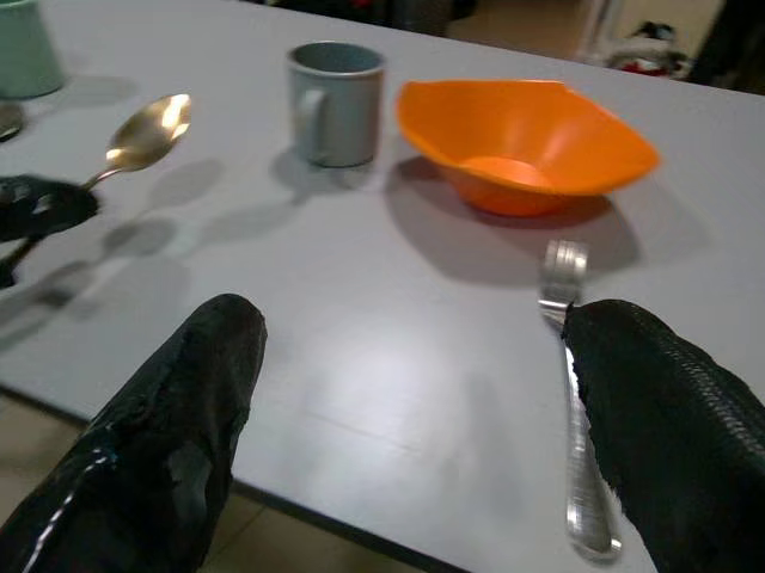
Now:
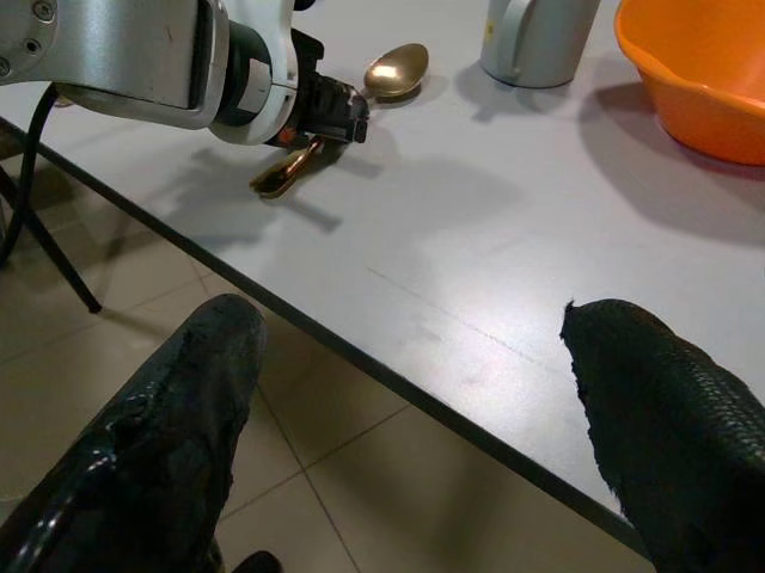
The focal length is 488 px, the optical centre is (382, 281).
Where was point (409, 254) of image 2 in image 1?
hidden
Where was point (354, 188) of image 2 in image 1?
[176, 287]
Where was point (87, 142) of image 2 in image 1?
out of view
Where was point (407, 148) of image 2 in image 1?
[227, 239]
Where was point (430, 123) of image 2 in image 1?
[249, 211]
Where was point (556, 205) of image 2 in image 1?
[370, 275]
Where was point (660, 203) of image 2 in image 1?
[457, 259]
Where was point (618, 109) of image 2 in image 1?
[416, 179]
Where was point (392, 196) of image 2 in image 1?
[216, 289]
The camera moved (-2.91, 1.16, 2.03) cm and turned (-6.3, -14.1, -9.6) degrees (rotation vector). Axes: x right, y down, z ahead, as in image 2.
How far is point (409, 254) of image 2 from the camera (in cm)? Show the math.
Match in image 1: hidden, so can't triangulate
Estimated depth: about 25.8 cm
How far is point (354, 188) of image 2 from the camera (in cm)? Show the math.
Match in image 1: (176, 287)
Lens distortion: small
Corrected for the turn = (176, 287) rotated by (6.3, 14.1, 9.6) degrees = (311, 212)
Shift in x = 311 - 354 = -43 px
Pixels from centre = 311 - 382 = -71 px
Depth = (focal length * move right - pixels from centre * move ahead) / shift = (488 * (-2.91) - (-71) * 2.03) / (-43) = (-1420.08 - (-144.13)) / (-43) = -1275.95 / (-43) = 29.7 cm
